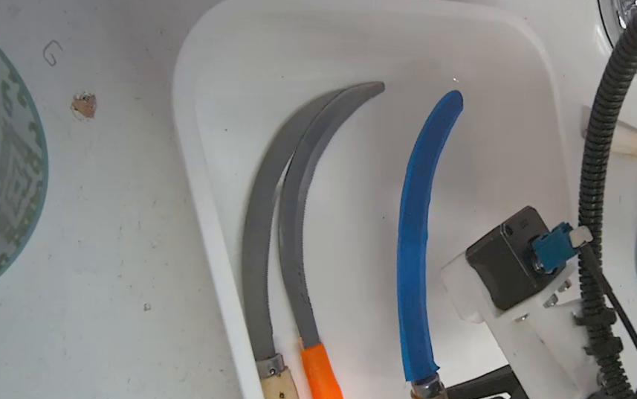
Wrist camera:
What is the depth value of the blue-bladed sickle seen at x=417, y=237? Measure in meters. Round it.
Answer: 0.28 meters
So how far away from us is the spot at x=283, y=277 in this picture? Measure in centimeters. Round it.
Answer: 31 centimeters
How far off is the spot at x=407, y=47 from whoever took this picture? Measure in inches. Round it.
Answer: 12 inches
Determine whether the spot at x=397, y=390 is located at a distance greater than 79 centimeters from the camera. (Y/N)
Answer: N
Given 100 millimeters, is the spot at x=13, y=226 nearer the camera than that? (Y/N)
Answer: N
